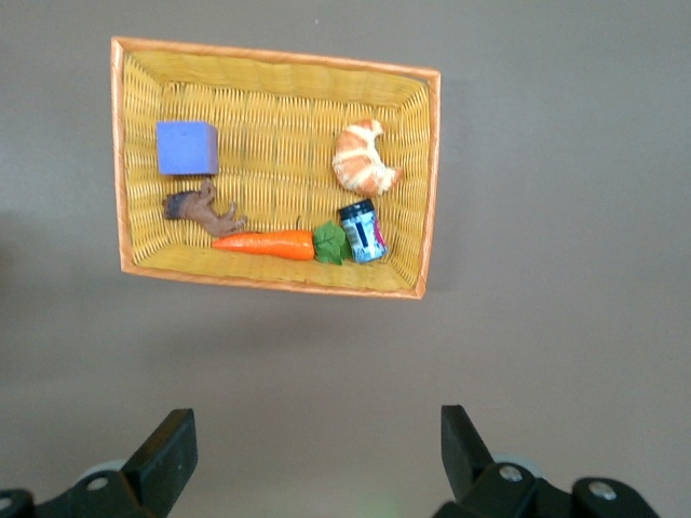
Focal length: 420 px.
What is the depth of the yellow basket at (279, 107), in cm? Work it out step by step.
True size: about 39.4 cm
Edge pixels: (114, 156), (436, 184)
Apparent size = sqrt((436 - 114)^2 + (184 - 156)^2) = 323 px
Depth = focal length * true size / apparent size = 420 * 39.4 / 323 = 51.2 cm
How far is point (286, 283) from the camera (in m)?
0.540
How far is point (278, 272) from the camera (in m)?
0.553
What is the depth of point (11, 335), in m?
0.595
